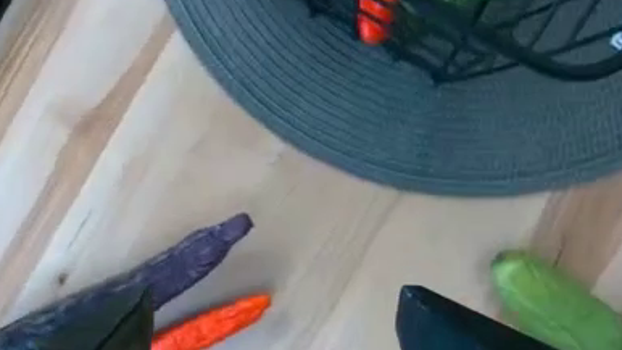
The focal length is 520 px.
depth to the red chili at (208, 331) (inches):
10
lens-to-spot at pixel (429, 345) distance (inches):
4
camera range to the spot at pixel (62, 292) (inches):
11
range to the spot at pixel (530, 175) (inches):
12
range to the spot at pixel (242, 70) (inches):
11
the spot at pixel (203, 221) z distance from camera (inches):
11
depth at the spot at pixel (332, 137) (inches):
11
